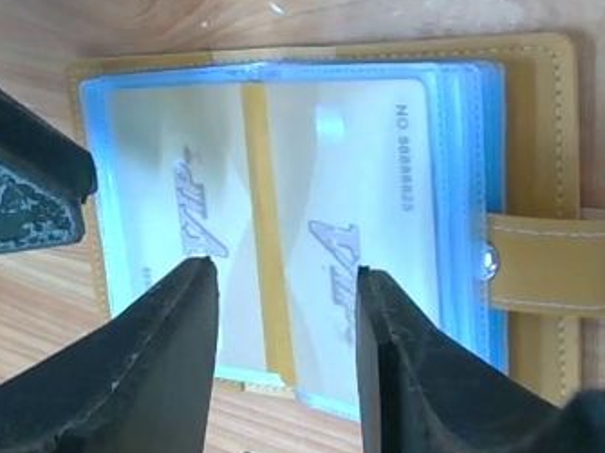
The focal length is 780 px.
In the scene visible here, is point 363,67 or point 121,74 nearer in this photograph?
point 363,67

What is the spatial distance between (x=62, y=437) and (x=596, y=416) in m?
0.05

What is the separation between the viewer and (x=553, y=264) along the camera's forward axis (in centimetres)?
17.2

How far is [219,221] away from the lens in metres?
0.22

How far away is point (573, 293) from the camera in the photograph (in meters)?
0.17

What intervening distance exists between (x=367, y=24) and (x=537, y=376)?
98 millimetres

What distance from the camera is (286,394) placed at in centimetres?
24.1

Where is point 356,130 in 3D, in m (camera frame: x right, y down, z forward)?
(0.013, -0.023, 0.184)

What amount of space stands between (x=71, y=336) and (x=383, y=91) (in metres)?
0.17

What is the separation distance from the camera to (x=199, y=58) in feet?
0.73

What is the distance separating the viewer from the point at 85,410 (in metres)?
0.08

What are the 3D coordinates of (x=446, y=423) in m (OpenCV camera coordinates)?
(0.014, 0.018, 0.073)

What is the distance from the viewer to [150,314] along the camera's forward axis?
117mm

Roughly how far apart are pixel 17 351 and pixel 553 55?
0.23 metres

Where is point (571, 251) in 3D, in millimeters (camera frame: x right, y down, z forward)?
(59, 5, 169)

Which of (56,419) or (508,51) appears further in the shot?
(508,51)

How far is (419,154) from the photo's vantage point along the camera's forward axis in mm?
175

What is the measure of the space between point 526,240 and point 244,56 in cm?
9.4

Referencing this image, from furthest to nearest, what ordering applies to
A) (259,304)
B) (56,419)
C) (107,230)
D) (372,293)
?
(107,230), (259,304), (372,293), (56,419)

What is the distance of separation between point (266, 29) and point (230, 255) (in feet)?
0.21

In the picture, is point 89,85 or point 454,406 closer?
point 454,406

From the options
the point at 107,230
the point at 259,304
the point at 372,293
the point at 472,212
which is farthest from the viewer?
the point at 107,230

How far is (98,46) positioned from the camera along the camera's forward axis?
0.796ft
